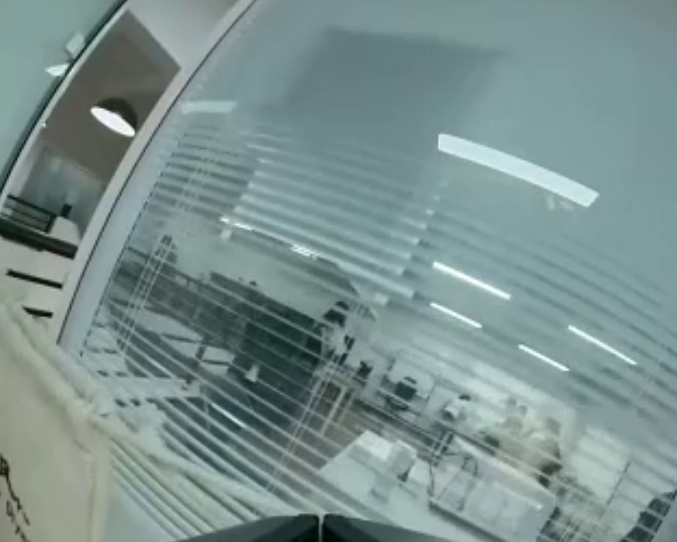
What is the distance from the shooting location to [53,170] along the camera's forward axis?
106.32 inches

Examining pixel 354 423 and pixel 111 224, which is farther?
pixel 111 224

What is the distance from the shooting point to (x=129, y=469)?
43.2 cm

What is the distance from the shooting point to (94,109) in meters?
2.768

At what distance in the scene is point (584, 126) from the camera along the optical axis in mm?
432

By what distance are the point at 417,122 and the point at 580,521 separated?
0.594 metres

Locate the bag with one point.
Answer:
[27, 452]

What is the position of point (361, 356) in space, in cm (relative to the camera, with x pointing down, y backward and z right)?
(11.0, -41.6, 3.0)

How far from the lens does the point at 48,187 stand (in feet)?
8.763

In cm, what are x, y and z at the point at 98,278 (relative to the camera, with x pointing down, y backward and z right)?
(-0.8, -58.0, -47.9)

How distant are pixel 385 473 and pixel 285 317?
0.837 feet

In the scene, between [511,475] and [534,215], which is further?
[534,215]

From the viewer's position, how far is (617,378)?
0.318 metres

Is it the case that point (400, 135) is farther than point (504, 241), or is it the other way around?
point (400, 135)

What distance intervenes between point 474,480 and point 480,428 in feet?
0.214

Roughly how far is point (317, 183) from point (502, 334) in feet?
1.123

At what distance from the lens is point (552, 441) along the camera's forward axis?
31.6cm

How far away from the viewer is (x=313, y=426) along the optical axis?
15.70 inches
